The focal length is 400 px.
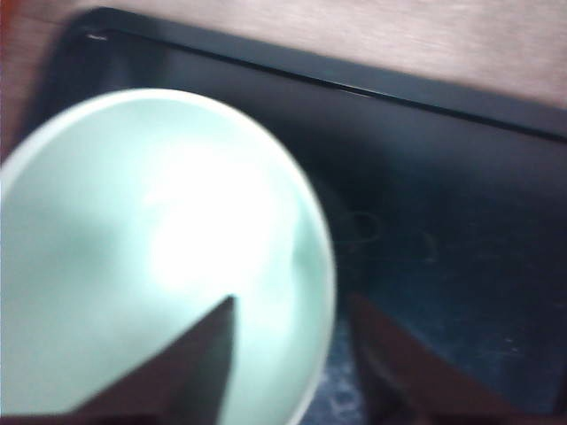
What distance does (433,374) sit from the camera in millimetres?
77

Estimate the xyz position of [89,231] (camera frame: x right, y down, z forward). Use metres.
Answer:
(-0.078, 0.008, 0.156)

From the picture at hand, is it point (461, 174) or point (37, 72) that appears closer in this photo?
point (461, 174)

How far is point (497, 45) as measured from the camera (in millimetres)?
154

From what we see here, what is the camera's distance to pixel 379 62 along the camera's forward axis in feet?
0.535

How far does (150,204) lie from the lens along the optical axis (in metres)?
0.165

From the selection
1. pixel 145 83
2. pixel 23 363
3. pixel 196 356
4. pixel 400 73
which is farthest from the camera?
pixel 145 83

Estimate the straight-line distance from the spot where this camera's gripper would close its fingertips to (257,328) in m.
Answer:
0.036

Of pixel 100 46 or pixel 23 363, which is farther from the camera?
pixel 100 46

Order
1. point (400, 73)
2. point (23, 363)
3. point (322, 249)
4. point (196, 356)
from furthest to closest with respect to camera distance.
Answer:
point (400, 73), point (23, 363), point (322, 249), point (196, 356)

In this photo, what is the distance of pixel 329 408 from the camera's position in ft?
0.503

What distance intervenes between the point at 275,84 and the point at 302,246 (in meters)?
0.075

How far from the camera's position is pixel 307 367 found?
0.364 ft

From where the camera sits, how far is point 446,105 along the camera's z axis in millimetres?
151

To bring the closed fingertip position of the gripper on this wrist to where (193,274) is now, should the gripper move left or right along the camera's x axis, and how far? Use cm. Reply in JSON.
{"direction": "left", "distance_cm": 4.1}

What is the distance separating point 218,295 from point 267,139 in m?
0.077

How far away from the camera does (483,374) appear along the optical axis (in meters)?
0.143

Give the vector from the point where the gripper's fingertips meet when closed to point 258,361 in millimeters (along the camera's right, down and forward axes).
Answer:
(-13, 24, 21)

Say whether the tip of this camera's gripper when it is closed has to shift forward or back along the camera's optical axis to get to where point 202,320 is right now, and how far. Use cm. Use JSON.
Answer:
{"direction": "back", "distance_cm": 1.9}

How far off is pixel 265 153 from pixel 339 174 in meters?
0.051

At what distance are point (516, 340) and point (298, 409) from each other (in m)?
0.088

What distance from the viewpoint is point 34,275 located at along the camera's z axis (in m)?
0.145

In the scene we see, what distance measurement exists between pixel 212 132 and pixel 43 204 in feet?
0.218

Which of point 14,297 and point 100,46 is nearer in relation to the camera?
point 14,297

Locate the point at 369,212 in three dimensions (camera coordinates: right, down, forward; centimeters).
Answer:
(3.1, 0.1, 15.7)

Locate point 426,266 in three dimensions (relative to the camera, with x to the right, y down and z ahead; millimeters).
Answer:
(51, 21, 150)

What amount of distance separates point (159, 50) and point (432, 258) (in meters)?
0.150
